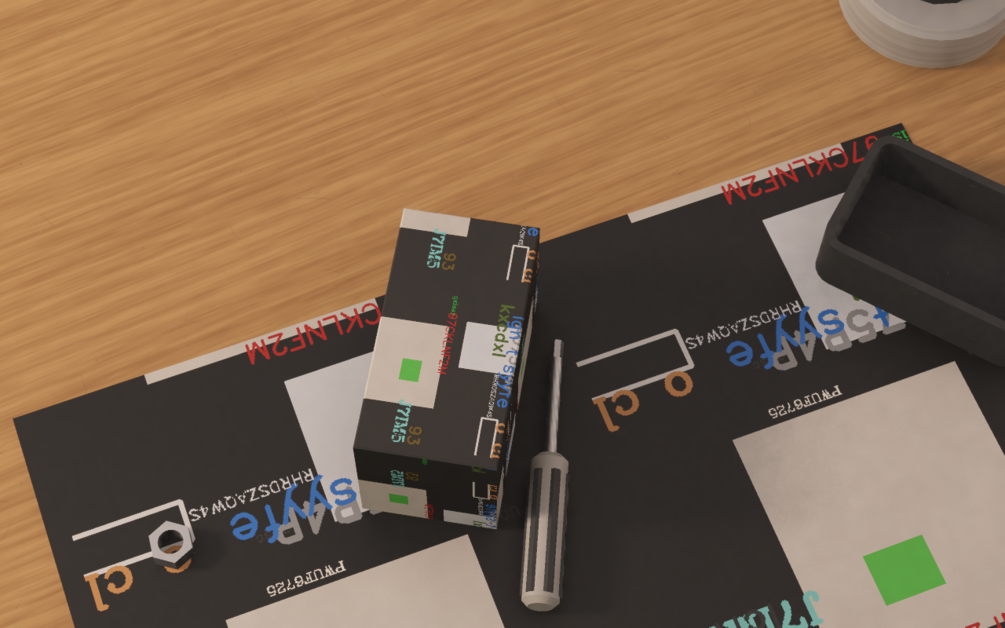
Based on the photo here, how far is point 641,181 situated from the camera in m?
1.088

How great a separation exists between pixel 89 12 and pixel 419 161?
20.8 centimetres

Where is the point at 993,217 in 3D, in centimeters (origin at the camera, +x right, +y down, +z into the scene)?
(25.6, -5.1, 106.5)

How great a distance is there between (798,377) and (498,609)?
0.196 meters

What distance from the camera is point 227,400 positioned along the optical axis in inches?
40.54

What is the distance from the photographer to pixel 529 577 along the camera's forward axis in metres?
0.970

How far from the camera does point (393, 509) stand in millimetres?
997

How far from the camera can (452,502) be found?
975 millimetres

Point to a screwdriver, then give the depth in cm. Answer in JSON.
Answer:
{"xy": [546, 508], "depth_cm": 98.4}

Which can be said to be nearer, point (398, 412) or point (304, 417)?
point (398, 412)

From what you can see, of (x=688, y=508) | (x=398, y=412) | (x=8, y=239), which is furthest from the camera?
(x=8, y=239)

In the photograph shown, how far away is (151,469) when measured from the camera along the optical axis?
1013 millimetres

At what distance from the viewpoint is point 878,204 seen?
107.8 centimetres

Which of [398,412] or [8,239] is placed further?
[8,239]

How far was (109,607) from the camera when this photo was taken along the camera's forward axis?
0.981m

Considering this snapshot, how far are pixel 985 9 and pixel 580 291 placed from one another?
269 millimetres

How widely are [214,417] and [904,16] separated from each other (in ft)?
1.388

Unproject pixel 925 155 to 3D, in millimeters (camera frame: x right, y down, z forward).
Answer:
(218, -82, 1053)
